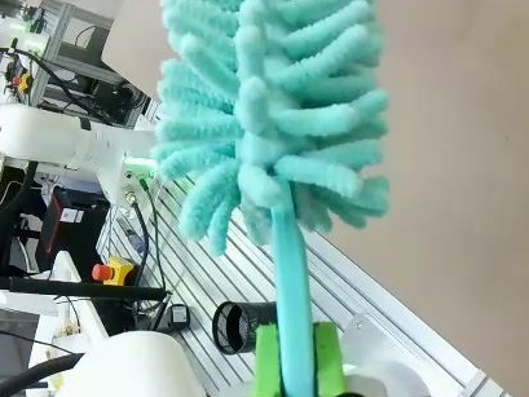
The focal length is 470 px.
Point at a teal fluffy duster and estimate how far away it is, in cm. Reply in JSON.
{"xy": [276, 104], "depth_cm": 12.5}
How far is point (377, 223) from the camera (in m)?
0.472
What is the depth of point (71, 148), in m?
0.929
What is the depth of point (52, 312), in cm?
112.0
